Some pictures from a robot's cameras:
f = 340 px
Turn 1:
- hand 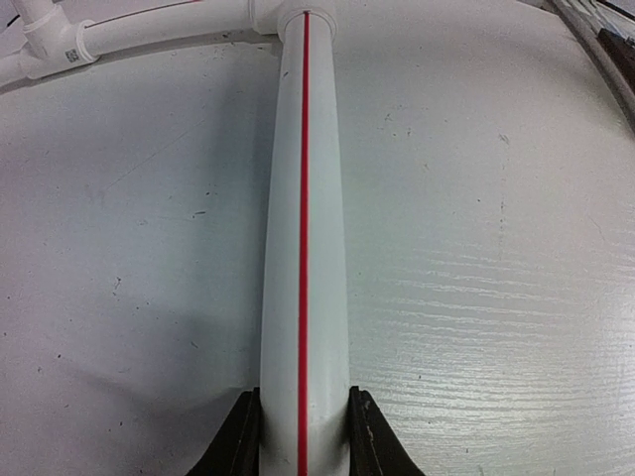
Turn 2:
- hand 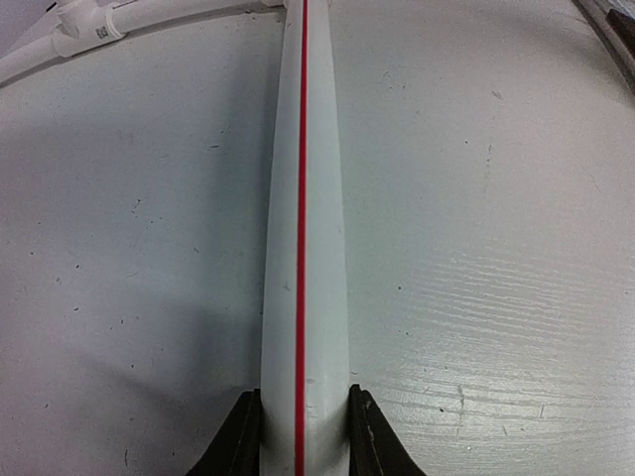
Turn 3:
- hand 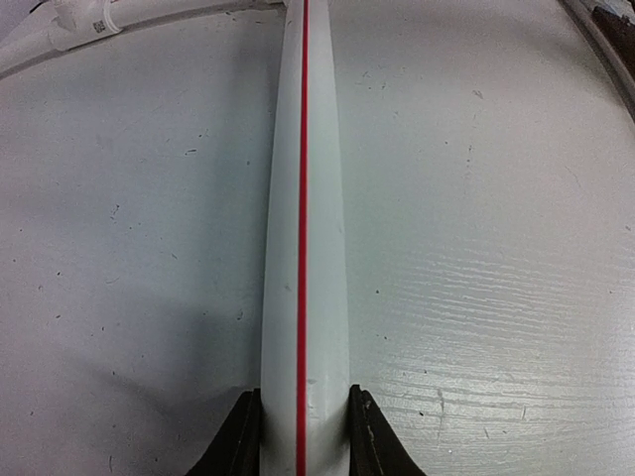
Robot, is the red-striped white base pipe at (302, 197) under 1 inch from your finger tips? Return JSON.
{"result": false}
